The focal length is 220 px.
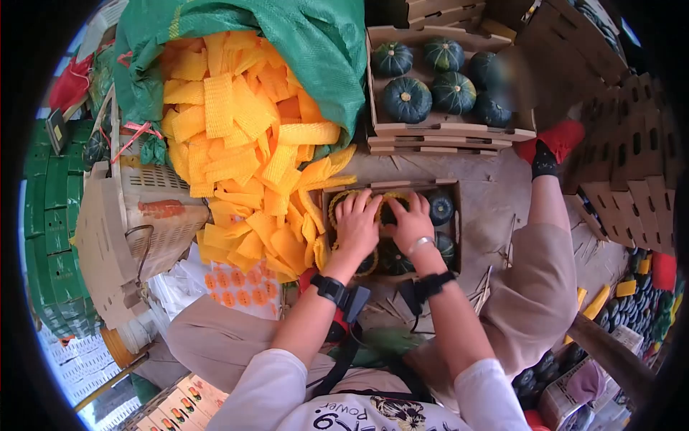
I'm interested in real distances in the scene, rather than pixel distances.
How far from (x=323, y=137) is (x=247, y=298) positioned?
1.771 feet

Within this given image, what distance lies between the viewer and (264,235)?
20.32 inches

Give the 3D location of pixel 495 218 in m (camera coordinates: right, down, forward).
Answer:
(0.368, -0.016, 0.495)

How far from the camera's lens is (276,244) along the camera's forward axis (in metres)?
0.507

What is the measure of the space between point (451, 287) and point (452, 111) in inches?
11.75

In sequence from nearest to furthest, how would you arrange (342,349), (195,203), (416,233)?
(416,233) → (342,349) → (195,203)

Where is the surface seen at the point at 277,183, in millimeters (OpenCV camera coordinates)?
(-157, -83, 417)

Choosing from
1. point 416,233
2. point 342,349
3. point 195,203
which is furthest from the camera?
point 195,203

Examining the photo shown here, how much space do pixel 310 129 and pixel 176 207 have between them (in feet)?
1.461

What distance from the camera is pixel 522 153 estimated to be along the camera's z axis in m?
0.456

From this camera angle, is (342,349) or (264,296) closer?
(342,349)

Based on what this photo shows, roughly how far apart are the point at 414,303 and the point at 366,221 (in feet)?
0.566

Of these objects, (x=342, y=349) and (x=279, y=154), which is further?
(x=342, y=349)

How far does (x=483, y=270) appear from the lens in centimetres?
51.5

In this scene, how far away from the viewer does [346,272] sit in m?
0.373

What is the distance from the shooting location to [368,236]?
402 mm

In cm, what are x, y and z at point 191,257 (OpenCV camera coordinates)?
(-60.5, 12.1, 64.1)

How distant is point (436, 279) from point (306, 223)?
0.278 m

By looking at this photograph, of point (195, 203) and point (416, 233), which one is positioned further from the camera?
point (195, 203)

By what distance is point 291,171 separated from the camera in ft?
1.454

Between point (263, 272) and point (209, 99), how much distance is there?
1.595 ft

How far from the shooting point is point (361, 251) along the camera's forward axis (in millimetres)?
394

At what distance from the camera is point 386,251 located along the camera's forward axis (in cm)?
49.7
